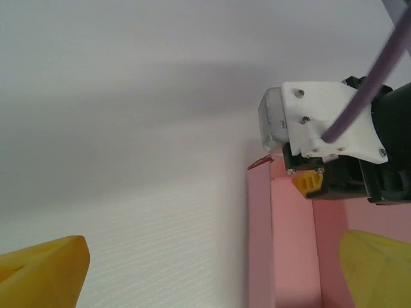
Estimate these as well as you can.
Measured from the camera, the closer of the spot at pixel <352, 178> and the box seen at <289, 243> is the spot at pixel <352, 178>.
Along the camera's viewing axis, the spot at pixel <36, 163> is 205 millimeters out.
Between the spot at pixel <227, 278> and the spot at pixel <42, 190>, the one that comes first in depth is the spot at pixel <42, 190>.
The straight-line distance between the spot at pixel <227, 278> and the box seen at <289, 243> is 85 millimeters.
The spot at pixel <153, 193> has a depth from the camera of 239 millimeters.
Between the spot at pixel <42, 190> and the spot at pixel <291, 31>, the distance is 428 millimeters.
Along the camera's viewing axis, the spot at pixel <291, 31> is 423 millimeters out.
